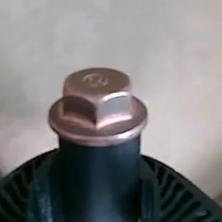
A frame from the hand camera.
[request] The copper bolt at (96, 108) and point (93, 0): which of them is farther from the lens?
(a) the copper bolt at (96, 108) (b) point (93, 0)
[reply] b
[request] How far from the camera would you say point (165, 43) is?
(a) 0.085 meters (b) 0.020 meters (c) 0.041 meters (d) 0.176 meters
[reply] d
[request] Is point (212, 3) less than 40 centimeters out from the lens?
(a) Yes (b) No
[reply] a
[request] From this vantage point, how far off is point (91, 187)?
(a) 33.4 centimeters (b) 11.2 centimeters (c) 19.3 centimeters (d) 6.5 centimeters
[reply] b
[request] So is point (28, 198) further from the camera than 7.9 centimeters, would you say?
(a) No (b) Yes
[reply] b
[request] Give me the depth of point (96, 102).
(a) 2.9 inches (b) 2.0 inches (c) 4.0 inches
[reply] c
